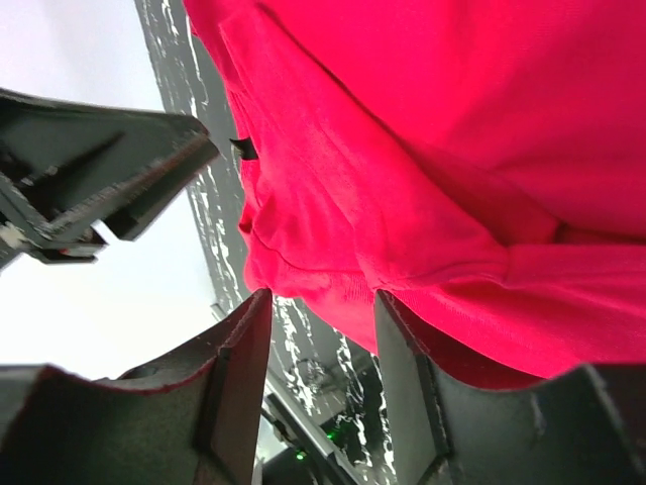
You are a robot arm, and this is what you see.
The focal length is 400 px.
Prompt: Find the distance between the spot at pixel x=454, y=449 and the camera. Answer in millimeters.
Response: It's about 60 millimeters away.

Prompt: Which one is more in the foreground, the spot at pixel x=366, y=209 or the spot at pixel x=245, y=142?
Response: Pretty sure it's the spot at pixel x=366, y=209.

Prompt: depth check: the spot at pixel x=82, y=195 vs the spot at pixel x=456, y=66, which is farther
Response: The spot at pixel x=82, y=195 lies farther out.

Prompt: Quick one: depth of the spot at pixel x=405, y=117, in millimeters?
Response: That's 149 millimeters.

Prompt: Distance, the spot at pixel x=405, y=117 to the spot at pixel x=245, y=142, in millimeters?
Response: Estimated: 158 millimeters.

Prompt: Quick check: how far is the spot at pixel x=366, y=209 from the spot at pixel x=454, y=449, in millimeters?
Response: Roughly 120 millimeters.

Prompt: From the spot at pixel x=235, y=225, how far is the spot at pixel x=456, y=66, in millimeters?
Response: They're about 305 millimeters apart.

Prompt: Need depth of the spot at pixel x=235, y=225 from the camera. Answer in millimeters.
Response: Roughly 397 millimeters.

